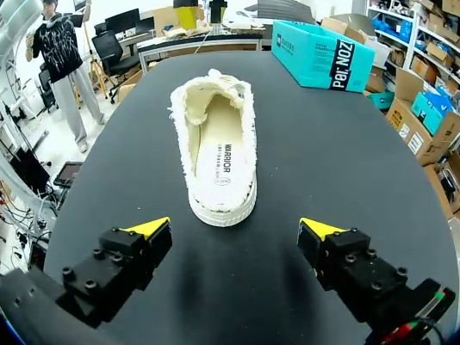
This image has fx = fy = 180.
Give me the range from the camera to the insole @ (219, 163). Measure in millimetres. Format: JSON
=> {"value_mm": 225}
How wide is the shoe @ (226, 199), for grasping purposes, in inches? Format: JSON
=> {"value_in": 3.1}
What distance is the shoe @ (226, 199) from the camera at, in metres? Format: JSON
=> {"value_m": 0.172}
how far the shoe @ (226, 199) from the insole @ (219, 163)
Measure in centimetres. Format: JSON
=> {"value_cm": 6.3}
